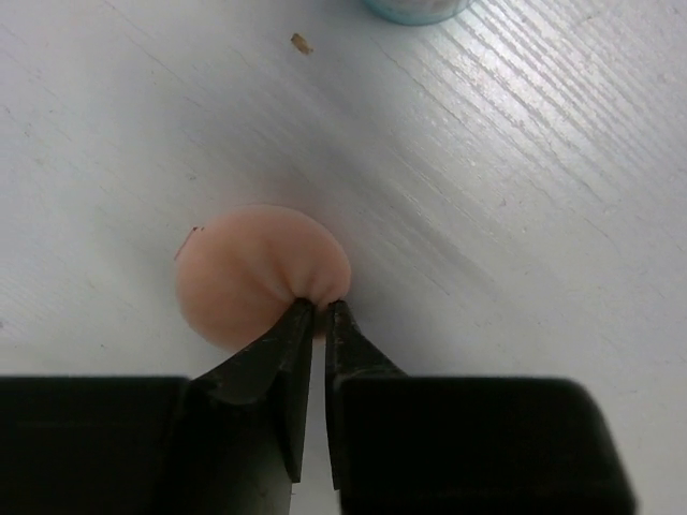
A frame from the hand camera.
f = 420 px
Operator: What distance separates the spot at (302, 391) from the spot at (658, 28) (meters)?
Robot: They're about 0.140 meters apart.
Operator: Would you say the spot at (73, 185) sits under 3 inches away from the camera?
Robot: No.
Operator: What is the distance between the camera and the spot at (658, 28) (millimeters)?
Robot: It's 109 millimeters away.
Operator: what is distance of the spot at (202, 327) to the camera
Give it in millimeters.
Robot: Approximately 154 millimeters.
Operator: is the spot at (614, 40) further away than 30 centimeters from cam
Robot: No.
